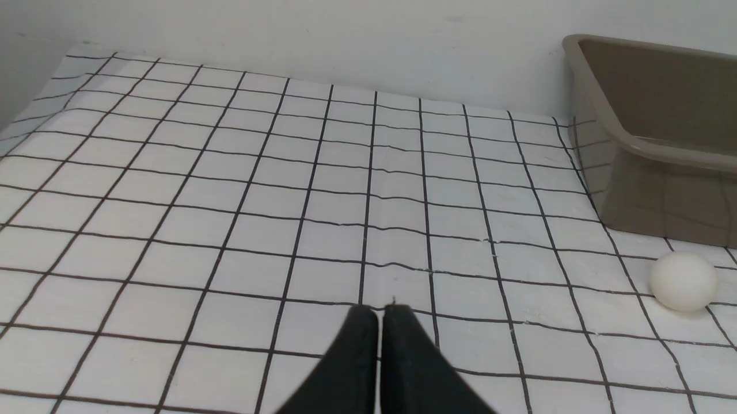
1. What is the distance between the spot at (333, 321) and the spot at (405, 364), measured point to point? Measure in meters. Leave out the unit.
0.23
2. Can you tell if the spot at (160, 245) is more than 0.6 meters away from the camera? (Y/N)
N
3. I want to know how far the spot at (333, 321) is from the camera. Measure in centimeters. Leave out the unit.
31
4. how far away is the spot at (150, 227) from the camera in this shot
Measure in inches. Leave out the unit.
14
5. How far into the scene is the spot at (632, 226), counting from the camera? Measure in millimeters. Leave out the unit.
409
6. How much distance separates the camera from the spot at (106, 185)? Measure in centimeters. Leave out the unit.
39
